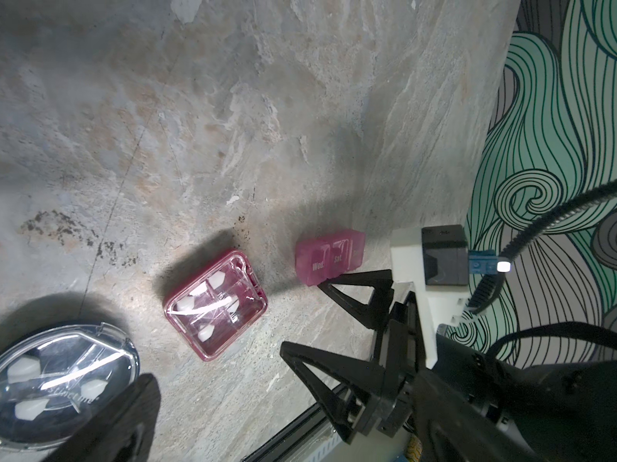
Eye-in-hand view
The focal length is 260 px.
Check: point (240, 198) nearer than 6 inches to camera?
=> No
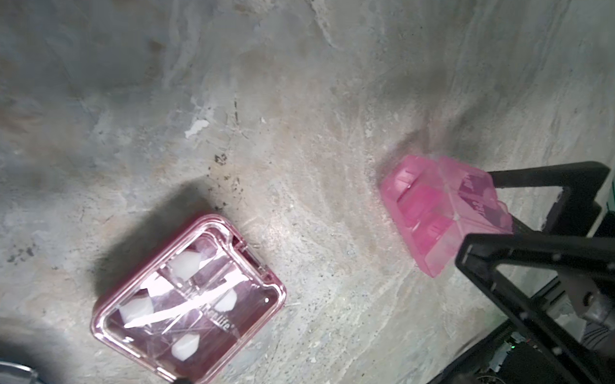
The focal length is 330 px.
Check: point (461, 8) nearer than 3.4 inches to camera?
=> No
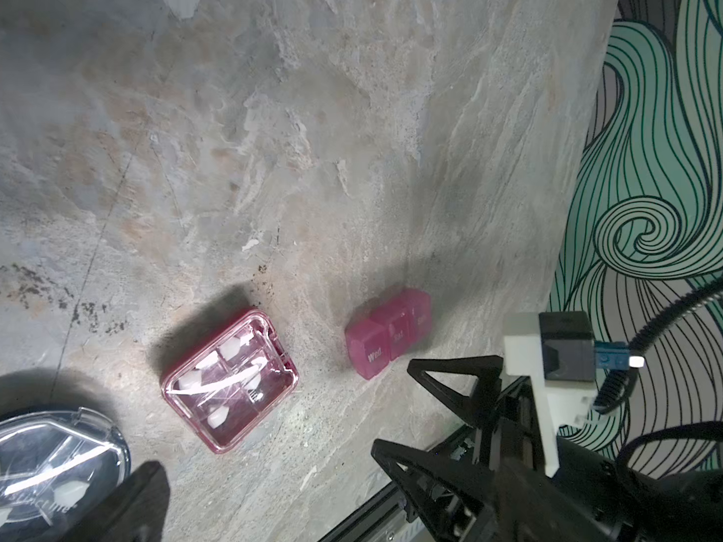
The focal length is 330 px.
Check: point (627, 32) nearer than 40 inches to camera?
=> Yes
